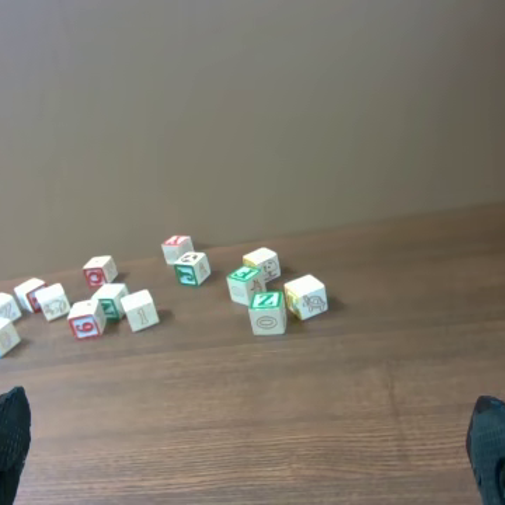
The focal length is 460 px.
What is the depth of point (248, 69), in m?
0.54
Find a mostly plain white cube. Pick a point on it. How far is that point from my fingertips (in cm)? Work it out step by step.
Where the fingertips would meet: at (248, 418), depth ≈ 9.5 cm
Mostly plain white cube: at (139, 307), depth ≈ 47.7 cm
Forward = object depth - fingertip depth = 47.7 - 9.5 = 38.2 cm
Right of the fingertips ≈ -11.5 cm
Down from the fingertips ≈ 2.5 cm
Distance = sqrt(forward^2 + right^2 + down^2) = sqrt(38.2^2 + (-11.5)^2 + 2.5^2) = 40.0 cm
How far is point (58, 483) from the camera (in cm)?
32.3
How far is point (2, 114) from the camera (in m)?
0.58
